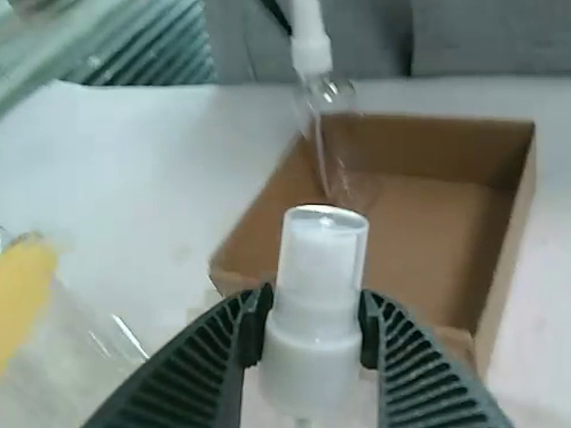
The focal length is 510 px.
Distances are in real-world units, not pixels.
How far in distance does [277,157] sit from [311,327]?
336mm

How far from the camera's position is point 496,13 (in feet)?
1.216

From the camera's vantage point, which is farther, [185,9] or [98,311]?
[185,9]

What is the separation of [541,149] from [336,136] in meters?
0.152

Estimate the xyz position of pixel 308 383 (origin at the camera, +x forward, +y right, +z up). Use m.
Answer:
(0.122, 0.005, -0.040)

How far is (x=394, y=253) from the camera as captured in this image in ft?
1.087

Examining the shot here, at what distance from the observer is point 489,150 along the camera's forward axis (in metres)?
0.326

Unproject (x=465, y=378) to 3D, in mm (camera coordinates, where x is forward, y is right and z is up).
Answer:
(94, 33, -31)

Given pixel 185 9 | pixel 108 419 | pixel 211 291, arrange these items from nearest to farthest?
1. pixel 108 419
2. pixel 211 291
3. pixel 185 9

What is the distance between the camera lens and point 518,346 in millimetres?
267

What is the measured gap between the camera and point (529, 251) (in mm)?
305

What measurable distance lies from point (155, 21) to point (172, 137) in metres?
0.495

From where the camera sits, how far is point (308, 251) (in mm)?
118

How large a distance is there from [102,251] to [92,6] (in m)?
0.587

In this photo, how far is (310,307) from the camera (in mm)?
120

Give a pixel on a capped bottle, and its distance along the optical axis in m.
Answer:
(320,92), 0.308 m

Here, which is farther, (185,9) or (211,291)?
(185,9)

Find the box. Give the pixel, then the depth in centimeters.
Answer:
(452, 205), 34.5 centimeters

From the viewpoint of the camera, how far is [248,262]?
325mm
